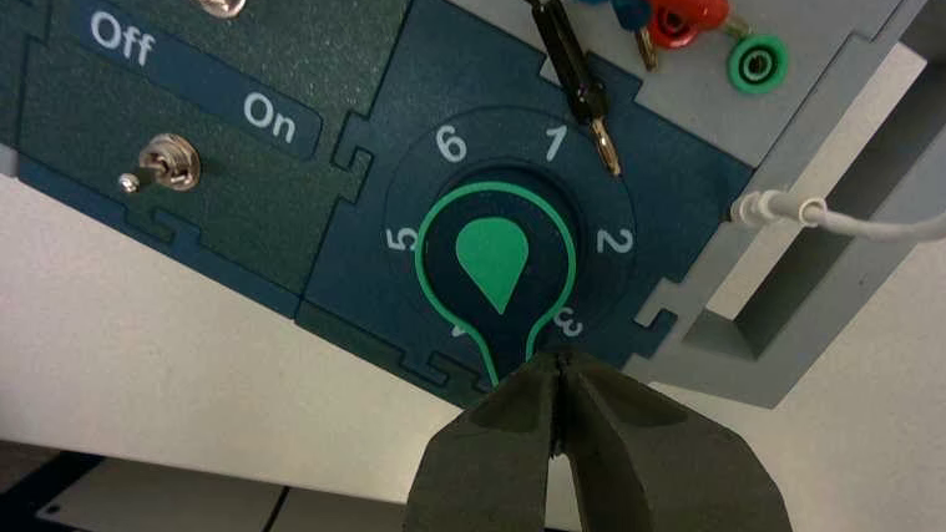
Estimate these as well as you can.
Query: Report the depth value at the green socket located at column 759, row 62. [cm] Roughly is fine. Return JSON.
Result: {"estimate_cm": 13}
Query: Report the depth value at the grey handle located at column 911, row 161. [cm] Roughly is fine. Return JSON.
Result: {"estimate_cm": 13}
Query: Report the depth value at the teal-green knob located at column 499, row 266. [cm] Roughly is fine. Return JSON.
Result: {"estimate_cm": 13}
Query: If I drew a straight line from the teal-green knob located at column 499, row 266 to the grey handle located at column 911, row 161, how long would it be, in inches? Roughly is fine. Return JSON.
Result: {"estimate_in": 4}
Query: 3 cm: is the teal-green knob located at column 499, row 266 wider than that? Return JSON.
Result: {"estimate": true}
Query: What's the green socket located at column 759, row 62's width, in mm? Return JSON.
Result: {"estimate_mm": 14}
